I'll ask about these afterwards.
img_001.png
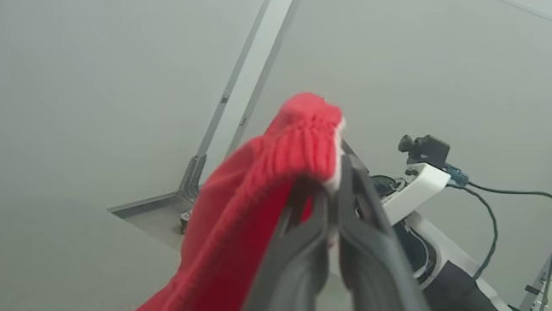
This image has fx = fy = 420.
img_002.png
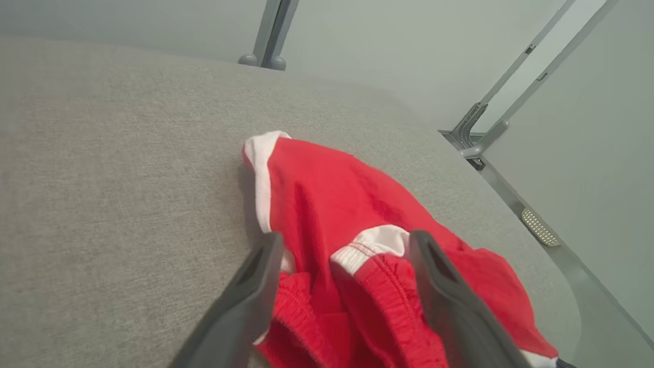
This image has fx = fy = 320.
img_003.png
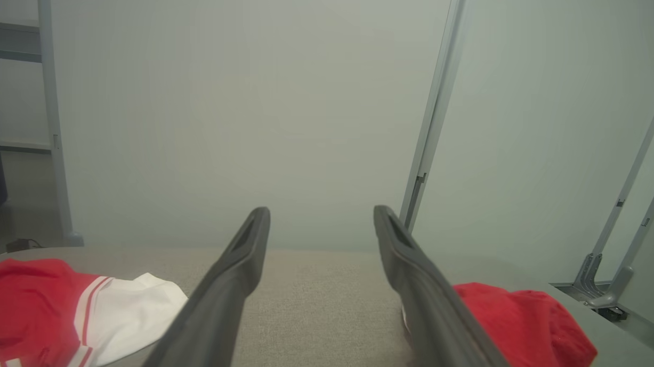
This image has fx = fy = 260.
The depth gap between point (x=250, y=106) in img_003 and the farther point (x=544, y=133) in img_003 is 20.9 centimeters.
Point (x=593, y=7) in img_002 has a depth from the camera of 92.6 centimeters.
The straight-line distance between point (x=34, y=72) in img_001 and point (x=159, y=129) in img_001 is 51.2 centimeters.
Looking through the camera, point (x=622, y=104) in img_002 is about 84.7 centimeters away.
